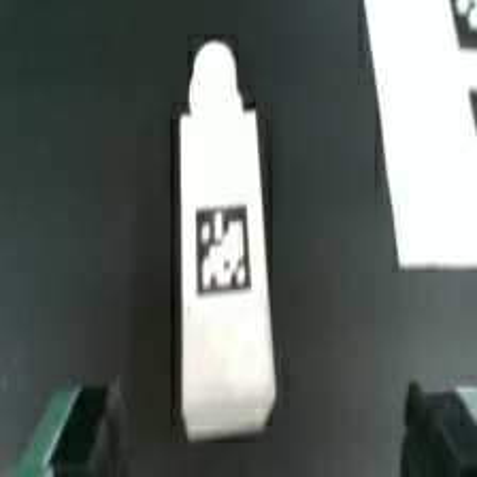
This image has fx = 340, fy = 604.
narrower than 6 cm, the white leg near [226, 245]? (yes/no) Yes.
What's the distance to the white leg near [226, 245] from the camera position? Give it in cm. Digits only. 12.5
